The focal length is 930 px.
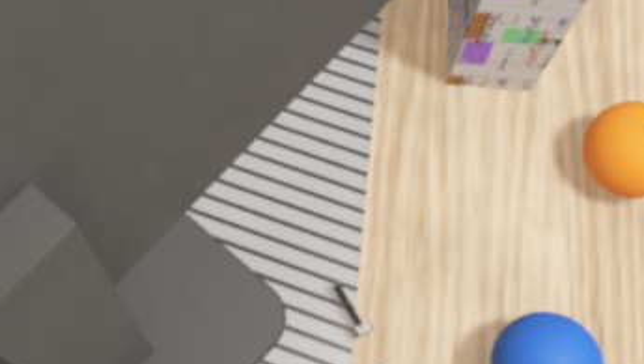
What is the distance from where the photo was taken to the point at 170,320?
604 mm

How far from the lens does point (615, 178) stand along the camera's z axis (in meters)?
0.623

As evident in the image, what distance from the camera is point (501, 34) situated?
24.11 inches

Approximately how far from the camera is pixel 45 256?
34.0cm

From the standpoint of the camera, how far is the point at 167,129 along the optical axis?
43.2 centimetres

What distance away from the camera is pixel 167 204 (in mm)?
506
